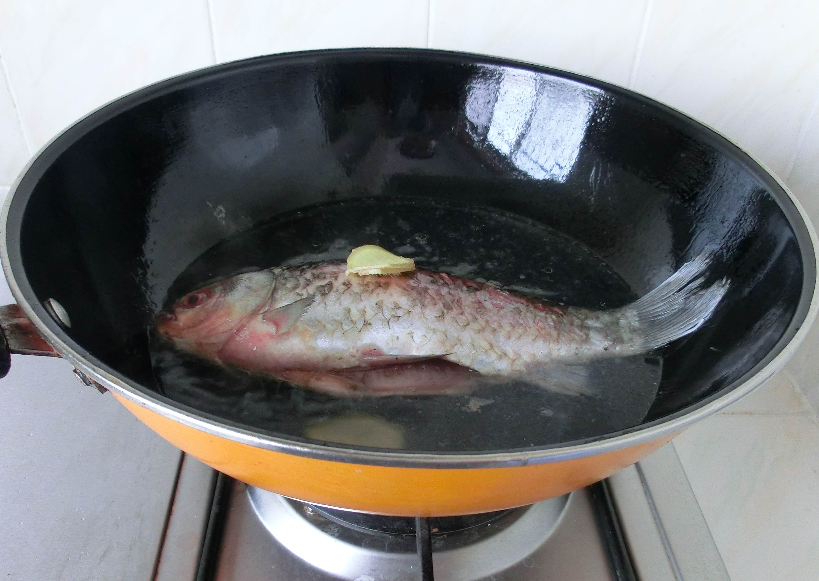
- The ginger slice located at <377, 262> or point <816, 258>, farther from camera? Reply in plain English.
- The ginger slice located at <377, 262> is more distant.
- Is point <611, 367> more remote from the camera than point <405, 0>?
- no
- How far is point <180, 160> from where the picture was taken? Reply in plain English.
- Looks like 34.7 cm.
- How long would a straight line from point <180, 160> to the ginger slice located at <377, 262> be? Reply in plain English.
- It comes to 10.4 cm.
